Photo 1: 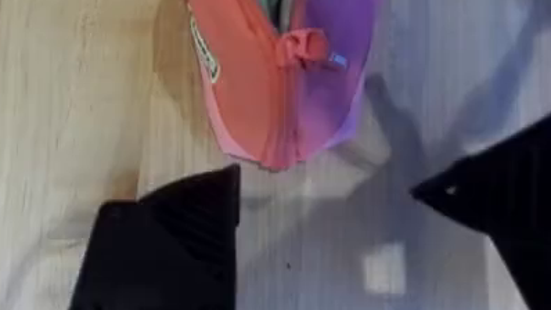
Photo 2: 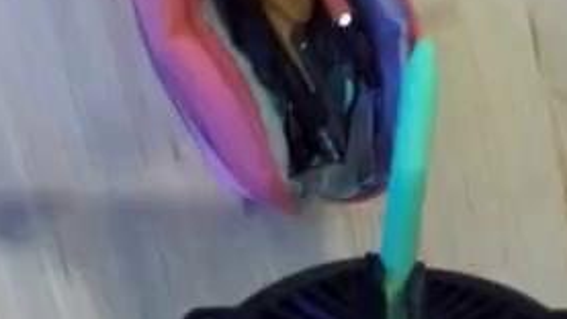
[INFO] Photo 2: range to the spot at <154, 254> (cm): 38.1
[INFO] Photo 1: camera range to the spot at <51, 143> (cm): 27.3
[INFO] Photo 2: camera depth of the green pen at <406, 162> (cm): 18.9
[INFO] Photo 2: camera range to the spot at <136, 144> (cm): 37.9
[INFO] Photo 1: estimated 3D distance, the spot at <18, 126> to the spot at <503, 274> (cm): 27.8
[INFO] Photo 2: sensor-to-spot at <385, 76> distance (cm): 33.4
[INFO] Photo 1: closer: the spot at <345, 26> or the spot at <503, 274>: spot at <345, 26>
